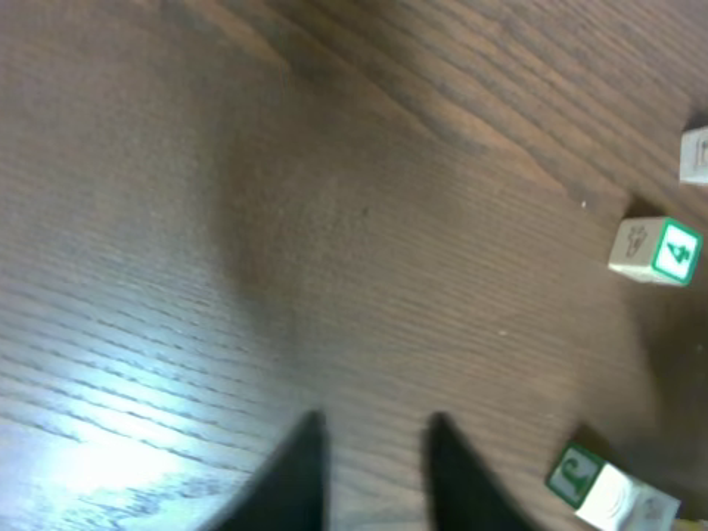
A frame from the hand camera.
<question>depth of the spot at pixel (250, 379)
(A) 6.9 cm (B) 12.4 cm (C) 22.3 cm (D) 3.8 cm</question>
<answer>C</answer>
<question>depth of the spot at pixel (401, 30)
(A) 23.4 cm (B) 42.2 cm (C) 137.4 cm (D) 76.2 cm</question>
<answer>A</answer>
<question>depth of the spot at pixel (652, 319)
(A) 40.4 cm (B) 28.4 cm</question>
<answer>B</answer>
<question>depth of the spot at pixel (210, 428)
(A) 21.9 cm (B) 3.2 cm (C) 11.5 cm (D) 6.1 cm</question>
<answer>A</answer>
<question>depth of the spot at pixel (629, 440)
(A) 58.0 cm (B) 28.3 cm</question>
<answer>B</answer>
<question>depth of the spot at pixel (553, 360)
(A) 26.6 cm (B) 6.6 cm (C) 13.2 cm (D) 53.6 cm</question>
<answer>A</answer>
